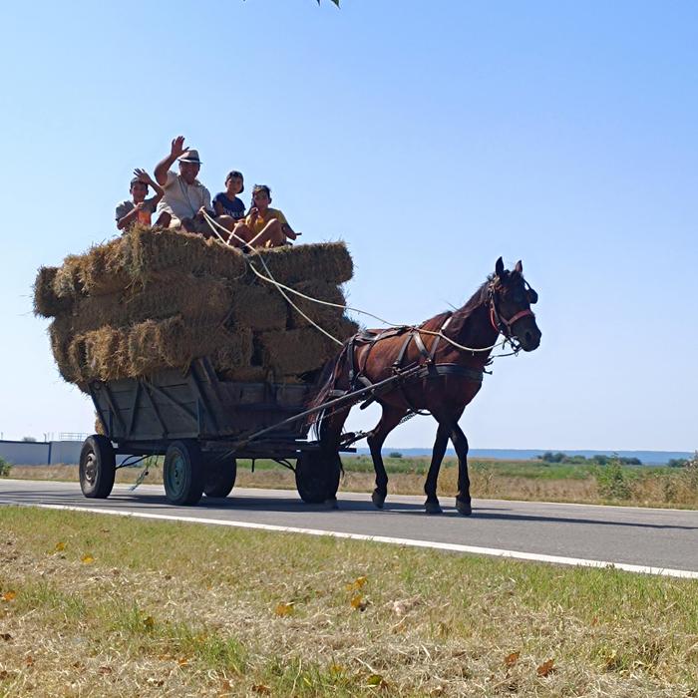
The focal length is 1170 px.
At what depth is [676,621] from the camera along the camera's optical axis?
550 centimetres

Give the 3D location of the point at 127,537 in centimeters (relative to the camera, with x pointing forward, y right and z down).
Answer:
(947, -180, 153)

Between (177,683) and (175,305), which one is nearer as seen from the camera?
(177,683)

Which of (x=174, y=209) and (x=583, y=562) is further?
(x=174, y=209)

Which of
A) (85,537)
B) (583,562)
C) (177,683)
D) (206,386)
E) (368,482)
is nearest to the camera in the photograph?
(177,683)

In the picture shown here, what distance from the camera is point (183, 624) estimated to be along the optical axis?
568cm

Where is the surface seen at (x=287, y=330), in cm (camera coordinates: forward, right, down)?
(1475, -78, -23)

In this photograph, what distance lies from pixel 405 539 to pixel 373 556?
5.98ft

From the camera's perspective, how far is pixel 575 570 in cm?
727

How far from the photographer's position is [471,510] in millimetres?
13344

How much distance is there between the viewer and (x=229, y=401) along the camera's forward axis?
14.5 m

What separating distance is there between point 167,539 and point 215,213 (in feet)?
24.4

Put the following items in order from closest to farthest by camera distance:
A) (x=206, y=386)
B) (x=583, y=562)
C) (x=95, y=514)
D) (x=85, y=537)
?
1. (x=583, y=562)
2. (x=85, y=537)
3. (x=95, y=514)
4. (x=206, y=386)

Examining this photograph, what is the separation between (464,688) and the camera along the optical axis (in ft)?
15.0

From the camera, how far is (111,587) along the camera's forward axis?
6.90 meters

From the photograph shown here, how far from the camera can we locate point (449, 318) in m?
13.2

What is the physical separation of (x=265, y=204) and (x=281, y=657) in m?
11.0

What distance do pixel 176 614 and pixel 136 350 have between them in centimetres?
866

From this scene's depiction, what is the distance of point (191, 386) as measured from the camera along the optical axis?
1441 cm

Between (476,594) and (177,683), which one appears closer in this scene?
(177,683)

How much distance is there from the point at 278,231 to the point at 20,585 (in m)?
8.74

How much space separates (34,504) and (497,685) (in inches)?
443

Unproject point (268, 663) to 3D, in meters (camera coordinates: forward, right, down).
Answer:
(4.96, -0.34, 1.34)
